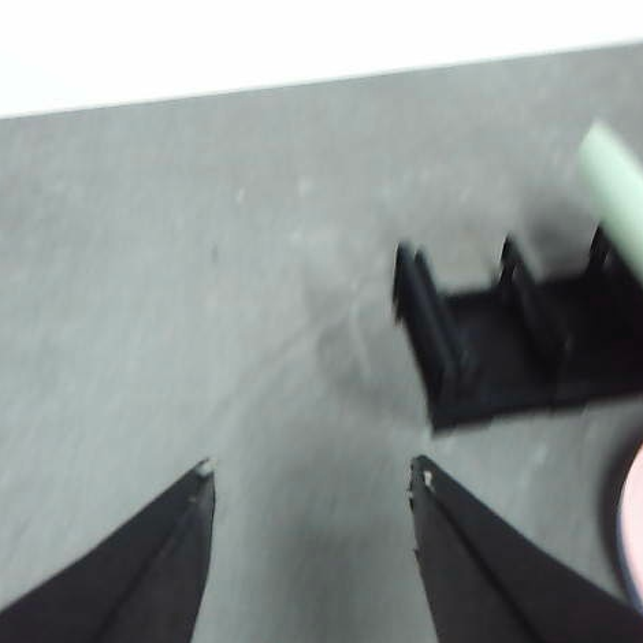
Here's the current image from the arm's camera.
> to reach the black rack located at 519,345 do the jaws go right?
Yes.
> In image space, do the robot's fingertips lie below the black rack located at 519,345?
Yes.
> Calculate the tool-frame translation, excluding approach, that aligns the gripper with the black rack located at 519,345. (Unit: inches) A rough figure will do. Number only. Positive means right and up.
6, -4
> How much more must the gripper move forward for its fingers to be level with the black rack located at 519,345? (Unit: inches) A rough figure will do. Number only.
13
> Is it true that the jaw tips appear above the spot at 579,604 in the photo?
Yes.
